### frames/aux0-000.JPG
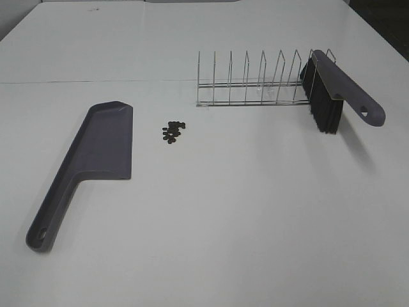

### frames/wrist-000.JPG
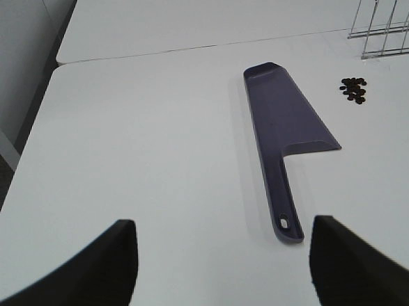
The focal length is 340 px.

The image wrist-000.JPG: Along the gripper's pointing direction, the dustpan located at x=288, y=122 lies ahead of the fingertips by 39.3 centimeters.
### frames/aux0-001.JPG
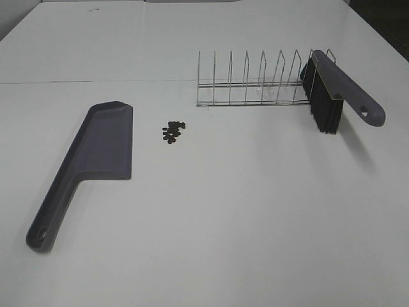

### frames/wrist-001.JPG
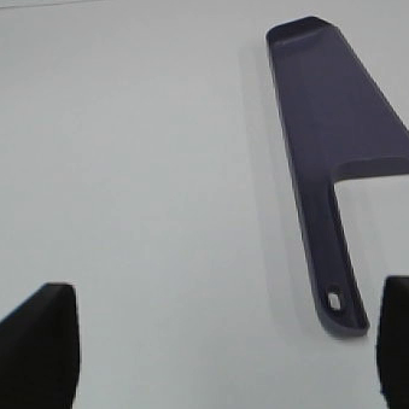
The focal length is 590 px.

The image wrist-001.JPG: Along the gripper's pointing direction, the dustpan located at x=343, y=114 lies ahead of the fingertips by 40.0 centimeters.
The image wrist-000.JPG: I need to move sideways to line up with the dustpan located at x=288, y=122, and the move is 10.6 centimeters to the right.
